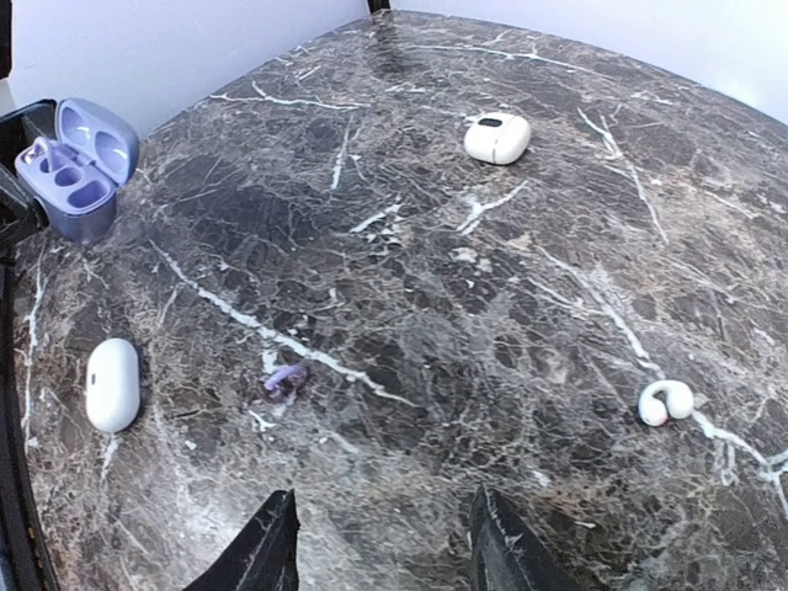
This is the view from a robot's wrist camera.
**Question:** Sliding the tiny white earbud @ column 680, row 400 straight sideways out of the frame, which way is the longer trip, left or right?
**Answer:** Left

**Question:** Which direction in the camera image, left or right, would you advise sending the gripper so it ends up nearer the tiny white earbud @ column 680, row 400?
**Answer:** Right

